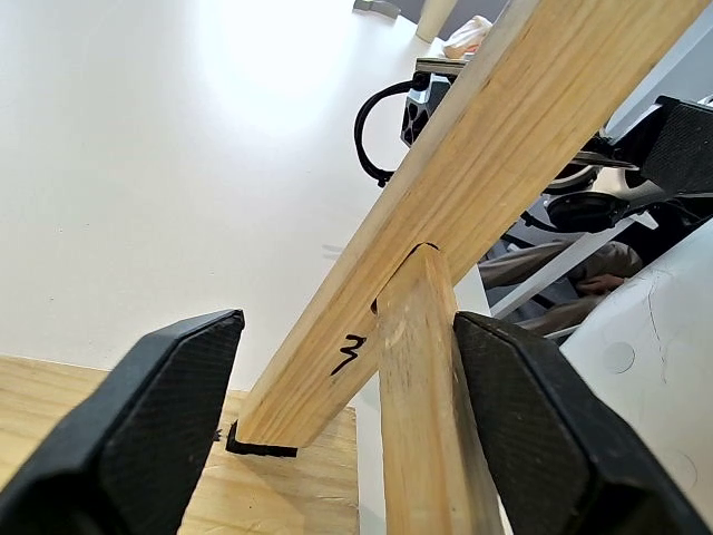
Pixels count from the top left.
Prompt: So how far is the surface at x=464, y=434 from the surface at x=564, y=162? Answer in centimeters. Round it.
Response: 9 cm

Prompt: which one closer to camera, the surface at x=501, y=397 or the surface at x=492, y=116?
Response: the surface at x=501, y=397

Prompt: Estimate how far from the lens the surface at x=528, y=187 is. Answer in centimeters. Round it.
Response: 11 cm

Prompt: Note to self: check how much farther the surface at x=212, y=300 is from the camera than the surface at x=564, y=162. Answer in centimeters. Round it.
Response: 12 cm

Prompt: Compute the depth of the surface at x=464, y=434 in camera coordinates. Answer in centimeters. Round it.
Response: 8 cm

